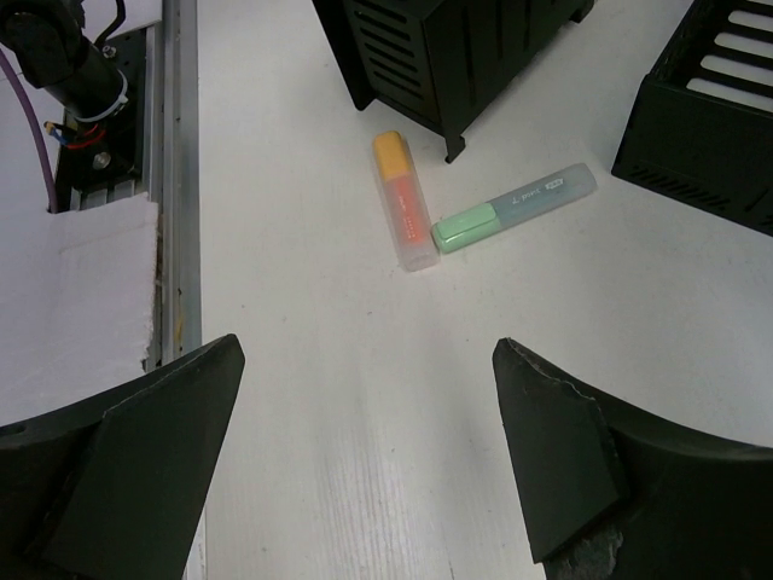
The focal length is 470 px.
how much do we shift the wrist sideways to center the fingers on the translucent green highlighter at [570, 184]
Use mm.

right: 134 mm

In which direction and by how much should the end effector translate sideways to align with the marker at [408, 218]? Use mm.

right: 21 mm

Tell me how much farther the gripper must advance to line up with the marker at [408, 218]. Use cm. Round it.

18 cm

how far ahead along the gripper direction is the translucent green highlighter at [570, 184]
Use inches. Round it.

7 in

